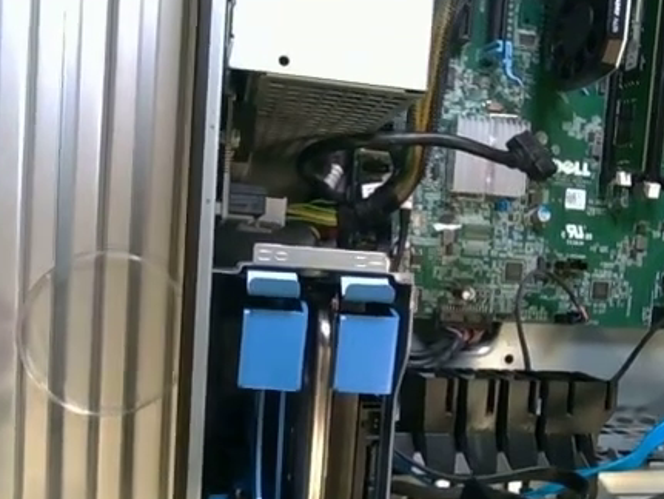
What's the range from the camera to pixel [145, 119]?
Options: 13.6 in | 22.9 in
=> 13.6 in
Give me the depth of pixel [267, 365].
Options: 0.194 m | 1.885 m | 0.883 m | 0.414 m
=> 0.194 m
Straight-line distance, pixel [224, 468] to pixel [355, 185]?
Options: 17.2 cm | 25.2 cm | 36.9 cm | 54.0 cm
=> 17.2 cm
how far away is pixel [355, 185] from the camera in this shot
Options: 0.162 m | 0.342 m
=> 0.342 m
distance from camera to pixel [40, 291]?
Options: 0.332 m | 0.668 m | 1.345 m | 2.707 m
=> 0.332 m
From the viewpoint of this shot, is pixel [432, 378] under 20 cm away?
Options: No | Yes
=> No
